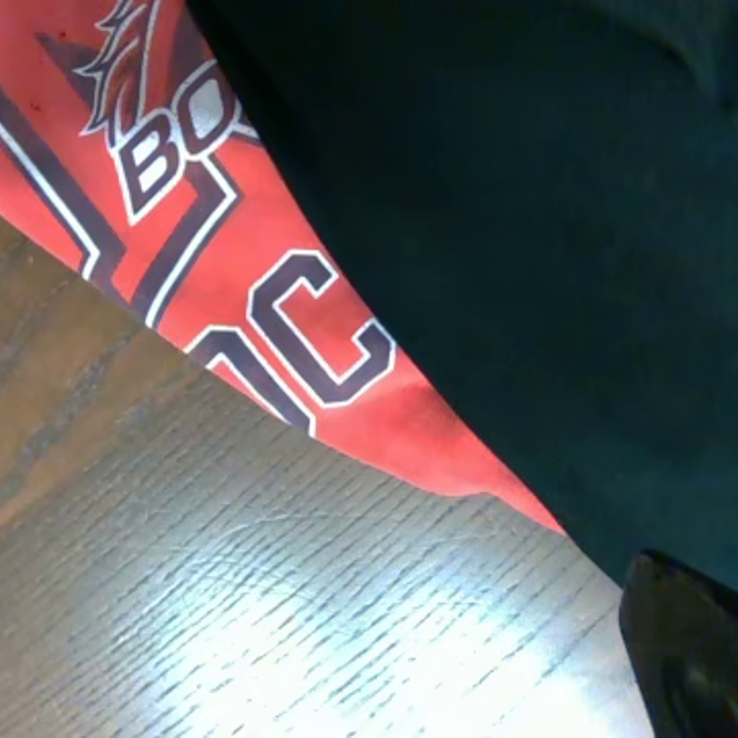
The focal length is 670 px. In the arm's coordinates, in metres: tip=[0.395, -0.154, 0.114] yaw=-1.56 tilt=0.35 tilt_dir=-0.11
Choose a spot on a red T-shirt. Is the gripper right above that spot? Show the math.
Red T-shirt: at (50, 162)
Spot straight below the gripper: (274, 442)
Gap right in the picture ≈ -0.067 m
Gap up in the picture ≈ 0.087 m
Picture right, in the arm's axes = (cos(yaw), sin(yaw)) = (cos(-1.56), sin(-1.56)) = (0.011, -1.000)
Picture up, in the arm's axes = (-sin(yaw), cos(yaw)) = (1.000, 0.011)
Move = gap right × picture right + gap up × picture up = -0.067 × (0.011, -1.000) + 0.087 × (1.000, 0.011) = (0.086, 0.068) m
Goal = tip + move = (0.395, -0.154) + (0.086, 0.068) = (0.481, -0.086) m
Distance to move = √(0.086² + 0.068²) = 0.110 m
Lined up (within 0.02 m)? 0.110 ≥ 0.02, so no
